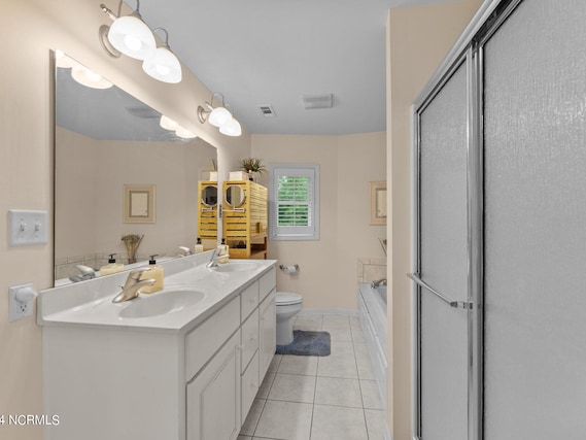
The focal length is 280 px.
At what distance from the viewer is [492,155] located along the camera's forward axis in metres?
0.82

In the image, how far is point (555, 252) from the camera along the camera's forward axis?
577 mm

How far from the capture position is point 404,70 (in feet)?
4.90

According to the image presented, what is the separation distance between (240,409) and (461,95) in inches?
67.7

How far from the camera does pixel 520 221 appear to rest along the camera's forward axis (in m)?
0.69

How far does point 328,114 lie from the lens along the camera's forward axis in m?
2.92

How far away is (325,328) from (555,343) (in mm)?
2754

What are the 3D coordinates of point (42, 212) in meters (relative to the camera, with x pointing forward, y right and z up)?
(1.03, -0.89, 0.03)

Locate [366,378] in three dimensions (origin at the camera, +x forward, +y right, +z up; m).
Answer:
(2.15, 0.56, -1.20)

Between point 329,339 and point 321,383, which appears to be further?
point 329,339

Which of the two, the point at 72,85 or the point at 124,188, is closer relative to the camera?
the point at 72,85

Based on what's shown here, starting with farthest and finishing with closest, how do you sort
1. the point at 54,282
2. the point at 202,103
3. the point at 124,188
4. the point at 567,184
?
the point at 202,103
the point at 124,188
the point at 54,282
the point at 567,184

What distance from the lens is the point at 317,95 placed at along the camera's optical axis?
2.48 metres

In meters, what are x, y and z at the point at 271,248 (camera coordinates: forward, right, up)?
(3.57, -0.27, -0.36)

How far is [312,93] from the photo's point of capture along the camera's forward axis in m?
2.45

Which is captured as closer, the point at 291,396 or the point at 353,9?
the point at 353,9

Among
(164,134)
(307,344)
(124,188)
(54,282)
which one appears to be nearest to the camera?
(54,282)

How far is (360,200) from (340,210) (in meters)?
0.28

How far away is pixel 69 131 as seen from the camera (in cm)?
115

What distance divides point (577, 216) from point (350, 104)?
2.40 meters

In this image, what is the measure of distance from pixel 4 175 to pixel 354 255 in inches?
125

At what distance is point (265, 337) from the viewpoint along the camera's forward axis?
6.48 ft

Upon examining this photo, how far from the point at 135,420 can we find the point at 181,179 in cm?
142
